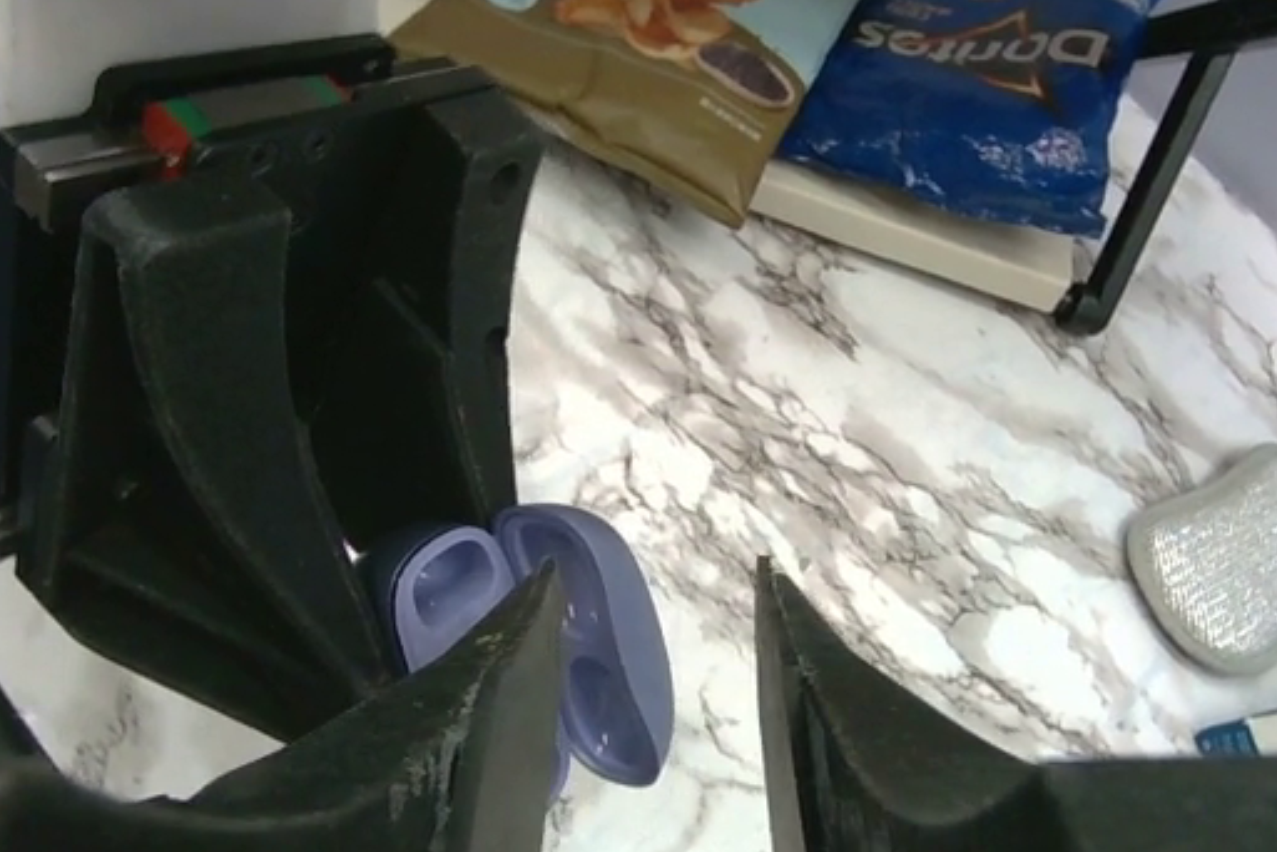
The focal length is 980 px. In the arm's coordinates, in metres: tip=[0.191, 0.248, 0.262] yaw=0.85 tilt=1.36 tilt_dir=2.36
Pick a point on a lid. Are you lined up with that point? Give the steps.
Lid: at (616, 651)
Spot straight below the gripper: (614, 665)
Offset right in the picture ≈ 0.000 m
Offset up in the picture ≈ 0.003 m
Picture right, in the arm's axes = (cos(yaw), sin(yaw)) = (cos(0.85), sin(0.85)) = (0.660, 0.751)
Picture up, in the arm's axes = (-sin(yaw), cos(yaw)) = (-0.751, 0.660)
Move = offset right × picture right + offset up × picture up = 0.000 × (0.660, 0.751) + 0.003 × (-0.751, 0.660) = (-0.002, 0.002) m
Target = tip + move = (0.191, 0.248) + (-0.002, 0.002) = (0.189, 0.250) m
Distance to move = √((-0.002)² + 0.002²) = 0.003 m
Lined up (within 0.02 m)? 0.003 < 0.02, so yes
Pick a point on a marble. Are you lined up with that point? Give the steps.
Marble: at (748, 392)
Spot straight below the gripper: (614, 665)
Offset right in the picture ≈ 0.099 m
Offset up in the picture ≈ 0.201 m
Picture right, in the arm's axes = (cos(yaw), sin(yaw)) = (cos(0.85), sin(0.85)) = (0.660, 0.751)
Picture up, in the arm's axes = (-sin(yaw), cos(yaw)) = (-0.751, 0.660)
Move = offset right × picture right + offset up × picture up = 0.099 × (0.660, 0.751) + 0.201 × (-0.751, 0.660) = (-0.086, 0.207) m
Target = tip + move = (0.191, 0.248) + (-0.086, 0.207) = (0.105, 0.455) m
Distance to move = √((-0.086)² + 0.207²) = 0.224 m
Lined up (within 0.02 m)? 0.224 ≥ 0.02, so no
